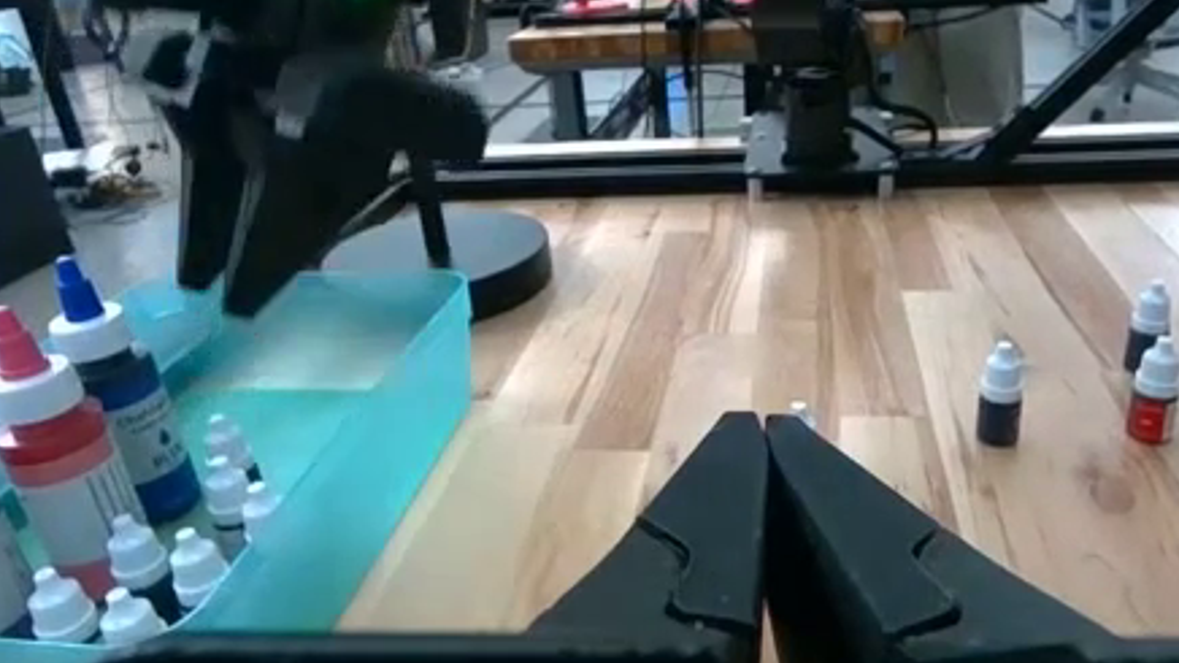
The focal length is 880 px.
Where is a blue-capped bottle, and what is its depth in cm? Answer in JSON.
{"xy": [112, 358], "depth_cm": 35.5}
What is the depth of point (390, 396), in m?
0.362
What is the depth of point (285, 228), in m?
0.315
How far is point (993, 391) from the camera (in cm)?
39.0
